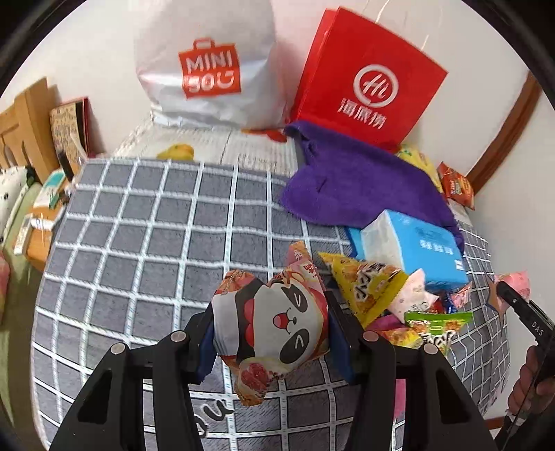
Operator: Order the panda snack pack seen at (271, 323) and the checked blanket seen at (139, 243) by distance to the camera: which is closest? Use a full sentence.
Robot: Of the panda snack pack seen at (271, 323) and the checked blanket seen at (139, 243), nearest the camera position is the panda snack pack.
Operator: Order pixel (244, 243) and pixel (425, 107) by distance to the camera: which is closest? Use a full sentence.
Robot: Of pixel (244, 243) and pixel (425, 107), nearest the camera position is pixel (244, 243).
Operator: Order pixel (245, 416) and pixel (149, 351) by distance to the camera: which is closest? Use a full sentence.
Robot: Of pixel (245, 416) and pixel (149, 351), nearest the camera position is pixel (149, 351).
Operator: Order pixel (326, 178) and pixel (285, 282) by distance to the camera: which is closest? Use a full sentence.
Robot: Of pixel (326, 178) and pixel (285, 282), nearest the camera position is pixel (285, 282).
